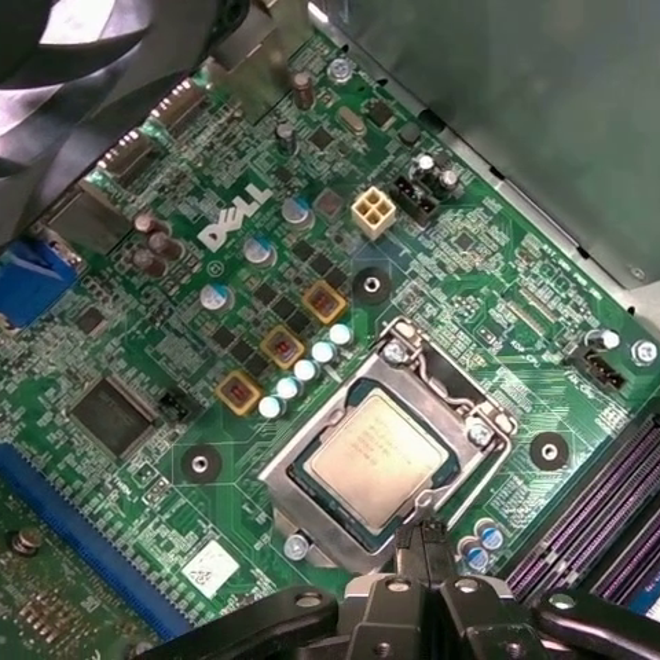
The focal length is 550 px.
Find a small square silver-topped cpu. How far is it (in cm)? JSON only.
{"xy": [378, 457], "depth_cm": 16.0}
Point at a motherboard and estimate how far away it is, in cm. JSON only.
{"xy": [308, 340], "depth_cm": 16.6}
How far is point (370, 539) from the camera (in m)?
0.159
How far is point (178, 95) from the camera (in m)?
0.168
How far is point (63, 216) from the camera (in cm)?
13.6
